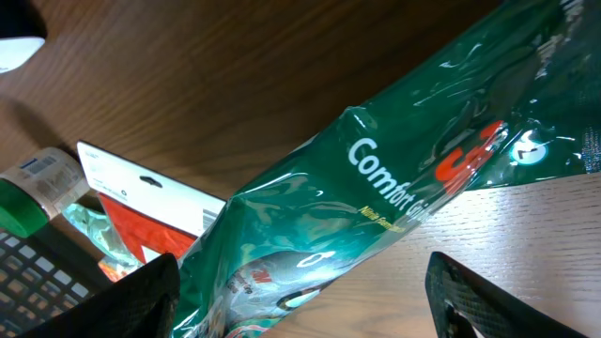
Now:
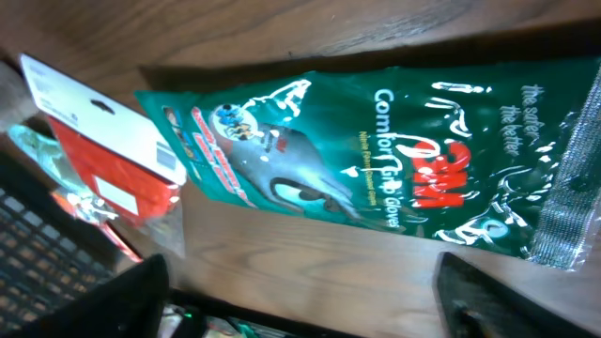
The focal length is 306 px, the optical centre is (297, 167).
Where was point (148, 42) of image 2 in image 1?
[196, 123]
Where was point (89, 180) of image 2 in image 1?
[135, 249]
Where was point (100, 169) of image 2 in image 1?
[146, 238]
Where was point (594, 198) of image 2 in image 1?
out of view
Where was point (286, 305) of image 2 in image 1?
out of view
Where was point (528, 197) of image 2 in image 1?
out of view
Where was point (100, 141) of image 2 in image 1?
[147, 212]
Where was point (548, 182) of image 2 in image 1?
out of view
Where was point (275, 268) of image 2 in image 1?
[325, 324]
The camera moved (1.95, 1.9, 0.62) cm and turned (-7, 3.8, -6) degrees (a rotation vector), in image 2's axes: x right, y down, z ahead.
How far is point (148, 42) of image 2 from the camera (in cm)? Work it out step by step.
Same point in image 1: (196, 123)
Lens distortion: small
Without the rotation = (196, 123) rotated by (7, -3.8, 6) degrees = (177, 70)
Shift in x = 177 − 148 = 29 px
Pixels from centre = 177 − 297 = -120 px
Depth = (focal length × move right − pixels from centre × move ahead) / shift = (306 × 1.95 − (-120) × 0.62) / 29 = (596.7 − (-74.4)) / 29 = 671.1 / 29 = 23.1 cm
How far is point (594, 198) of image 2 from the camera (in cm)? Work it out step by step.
Same point in image 1: out of view, so can't triangulate
Estimated depth ≈ 15.5 cm
